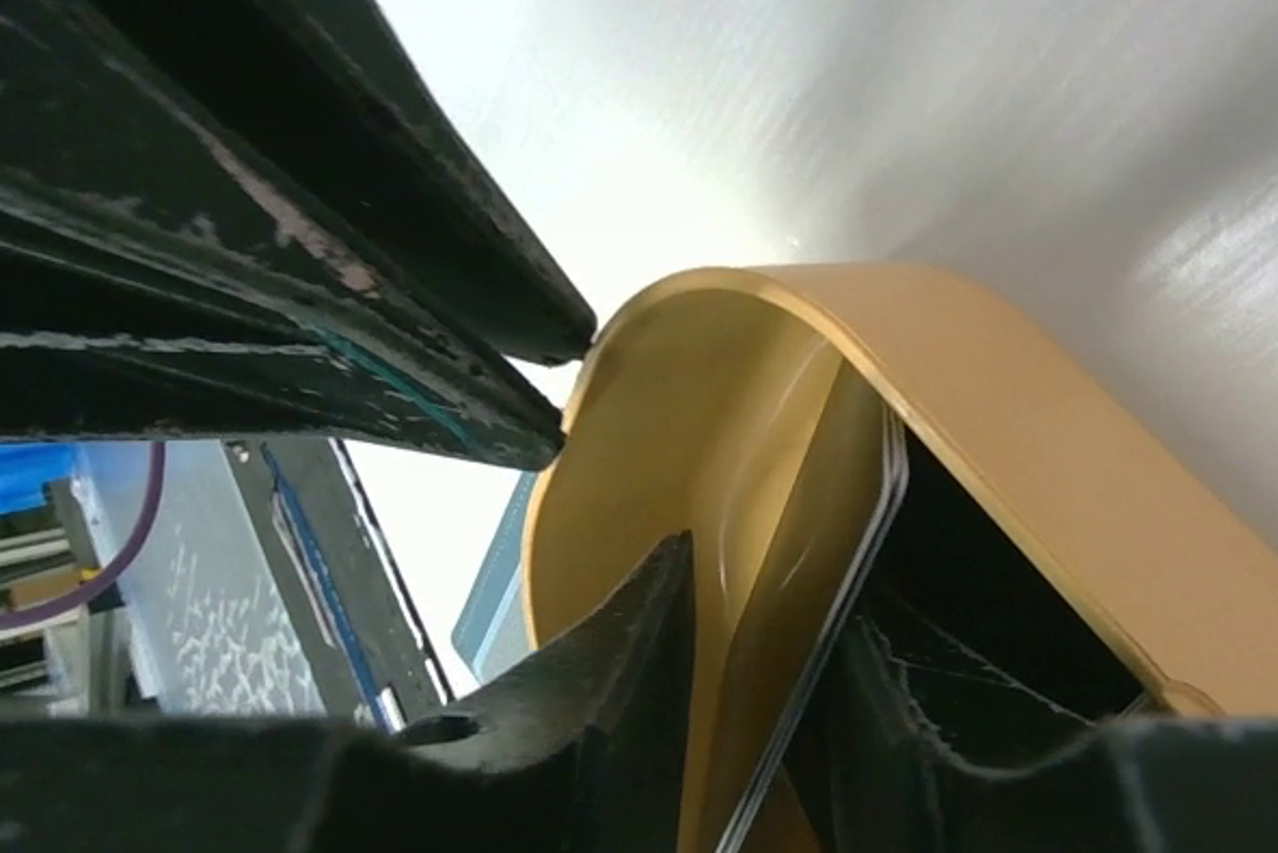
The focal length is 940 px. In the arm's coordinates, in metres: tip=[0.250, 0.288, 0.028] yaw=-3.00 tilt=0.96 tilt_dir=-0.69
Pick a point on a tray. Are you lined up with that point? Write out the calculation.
Tray: at (1063, 465)
Where the gripper would land if lowered straight down: (844, 519)
Error right in the image: about 0.053 m
Error up in the image: about 0.024 m
Image right, in the arm's axes = (cos(yaw), sin(yaw)) = (cos(-3.00), sin(-3.00)) = (-0.990, -0.141)
Image up, in the arm's axes = (-sin(yaw), cos(yaw)) = (0.141, -0.990)
Move = error right * image right + error up * image up = 0.053 * (-0.990, -0.141) + 0.024 * (0.141, -0.990) = (-0.049, -0.031) m
Target = tip + move = (0.250, 0.288) + (-0.049, -0.031) = (0.201, 0.257) m
Distance to move = sqrt((-0.049)^2 + (-0.031)^2) = 0.058 m
Lined up (within 0.02 m)? 0.058 >= 0.02, so no
